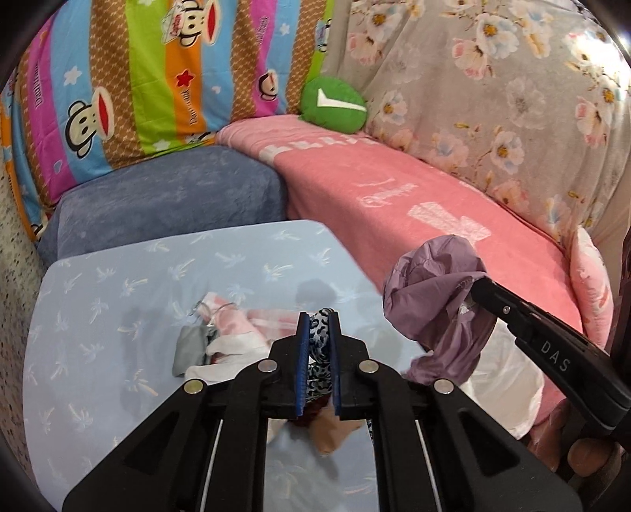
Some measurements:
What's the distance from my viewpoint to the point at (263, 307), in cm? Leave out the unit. 33.9
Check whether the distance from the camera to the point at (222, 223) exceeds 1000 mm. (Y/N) N
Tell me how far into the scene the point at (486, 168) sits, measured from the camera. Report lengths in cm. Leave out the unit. 80.0
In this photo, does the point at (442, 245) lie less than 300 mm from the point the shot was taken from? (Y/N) Y
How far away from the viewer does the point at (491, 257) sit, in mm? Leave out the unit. 500
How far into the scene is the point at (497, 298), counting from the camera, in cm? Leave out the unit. 12.5
